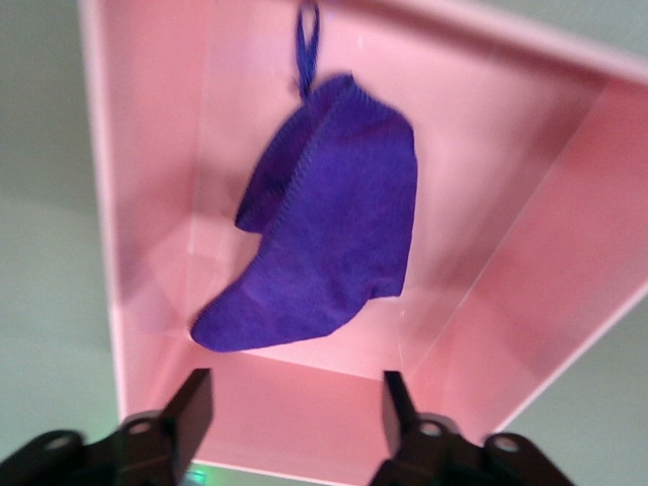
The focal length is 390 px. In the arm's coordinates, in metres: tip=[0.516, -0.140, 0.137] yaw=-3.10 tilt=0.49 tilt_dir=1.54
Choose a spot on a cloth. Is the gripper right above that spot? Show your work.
Cloth: at (324, 224)
Spot straight below the gripper: (312, 249)
Gap right in the picture ≈ 0.008 m
Gap up in the picture ≈ 0.018 m
Picture right, in the arm's axes = (cos(yaw), sin(yaw)) = (cos(-3.10), sin(-3.10)) = (-0.999, -0.042)
Picture up, in the arm's axes = (-sin(yaw), cos(yaw)) = (0.042, -0.999)
Move = gap right · picture right + gap up · picture up = 0.008 · (-0.999, -0.042) + 0.018 · (0.042, -0.999) = (-0.007, -0.018) m
Target = tip + move = (0.516, -0.140) + (-0.007, -0.018) = (0.509, -0.158) m
Distance to move = √((-0.007)² + (-0.018)²) = 0.019 m
Lined up (within 0.02 m)? 0.019 < 0.02, so yes
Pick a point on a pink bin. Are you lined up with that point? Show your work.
Pink bin: at (548, 253)
Spot straight below the gripper: (312, 249)
Gap right in the picture ≈ 0.142 m
Gap up in the picture ≈ 0.003 m
Picture right, in the arm's axes = (cos(yaw), sin(yaw)) = (cos(-3.10), sin(-3.10)) = (-0.999, -0.042)
Picture up, in the arm's axes = (-sin(yaw), cos(yaw)) = (0.042, -0.999)
Move = gap right · picture right + gap up · picture up = 0.142 · (-0.999, -0.042) + 0.003 · (0.042, -0.999) = (-0.142, -0.009) m
Target = tip + move = (0.516, -0.140) + (-0.142, -0.009) = (0.374, -0.149) m
Distance to move = √((-0.142)² + (-0.009)²) = 0.142 m
Lined up (within 0.02 m)? 0.142 ≥ 0.02, so no
